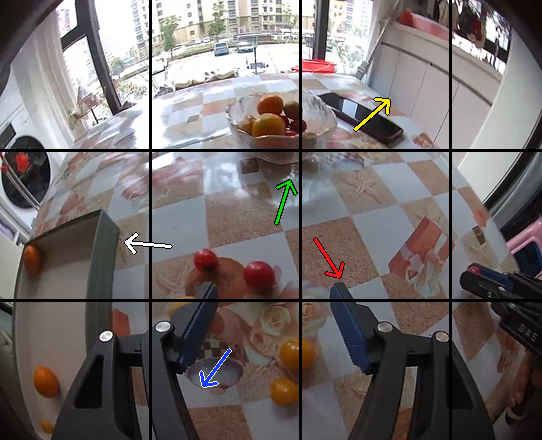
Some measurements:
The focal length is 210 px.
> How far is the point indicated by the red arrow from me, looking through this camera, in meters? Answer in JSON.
{"value_m": 0.158}
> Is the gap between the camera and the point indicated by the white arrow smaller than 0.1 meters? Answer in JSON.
{"value": false}
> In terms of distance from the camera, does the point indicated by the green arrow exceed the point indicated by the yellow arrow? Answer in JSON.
{"value": false}
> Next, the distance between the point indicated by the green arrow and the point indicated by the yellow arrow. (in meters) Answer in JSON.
{"value_m": 1.760}
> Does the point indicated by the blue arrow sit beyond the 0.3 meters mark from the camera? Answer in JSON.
{"value": false}
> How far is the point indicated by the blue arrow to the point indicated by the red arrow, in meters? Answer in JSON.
{"value_m": 0.134}
